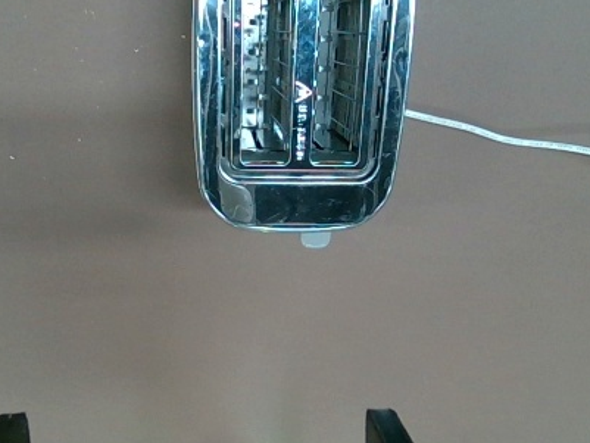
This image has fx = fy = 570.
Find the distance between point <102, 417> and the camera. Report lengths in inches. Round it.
26 in
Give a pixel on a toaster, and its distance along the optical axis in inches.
<303, 50>, 16 in
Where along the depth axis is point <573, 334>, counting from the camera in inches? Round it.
28 in
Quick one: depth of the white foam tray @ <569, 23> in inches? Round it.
I can't see the white foam tray here.
